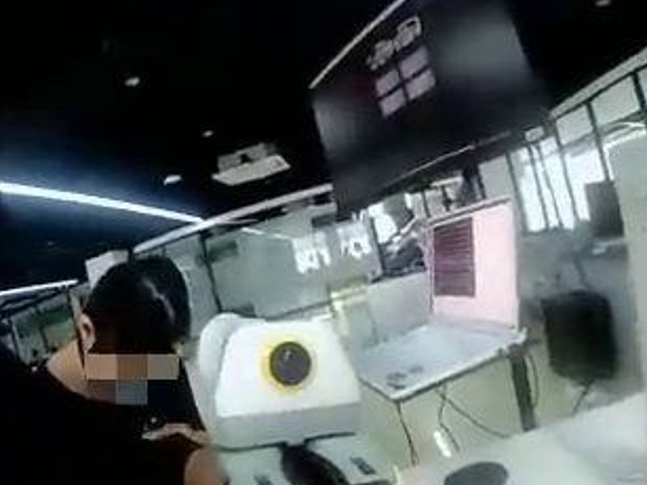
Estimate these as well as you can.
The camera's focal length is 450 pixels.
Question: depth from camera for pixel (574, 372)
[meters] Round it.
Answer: 2.31 m

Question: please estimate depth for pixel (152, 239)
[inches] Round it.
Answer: 265 in

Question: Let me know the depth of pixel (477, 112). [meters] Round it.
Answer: 0.63 m

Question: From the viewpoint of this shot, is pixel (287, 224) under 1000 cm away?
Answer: yes

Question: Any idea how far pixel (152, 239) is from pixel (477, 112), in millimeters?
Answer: 6756 mm

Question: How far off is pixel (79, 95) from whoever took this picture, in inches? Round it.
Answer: 103 in

